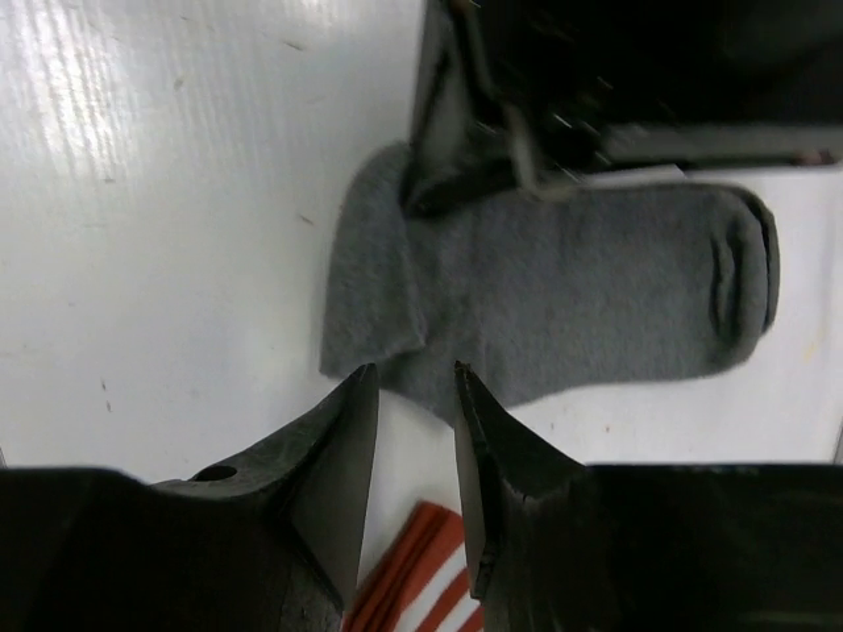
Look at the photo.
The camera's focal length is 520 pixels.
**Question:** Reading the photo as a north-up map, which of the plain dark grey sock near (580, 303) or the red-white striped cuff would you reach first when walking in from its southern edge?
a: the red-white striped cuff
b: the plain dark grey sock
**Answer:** a

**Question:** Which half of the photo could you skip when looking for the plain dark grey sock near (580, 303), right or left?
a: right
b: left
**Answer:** b

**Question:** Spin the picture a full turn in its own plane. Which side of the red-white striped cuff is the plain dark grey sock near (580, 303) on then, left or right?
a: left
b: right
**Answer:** b

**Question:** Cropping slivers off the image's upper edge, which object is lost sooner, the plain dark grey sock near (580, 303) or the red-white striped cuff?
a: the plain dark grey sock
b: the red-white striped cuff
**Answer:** a

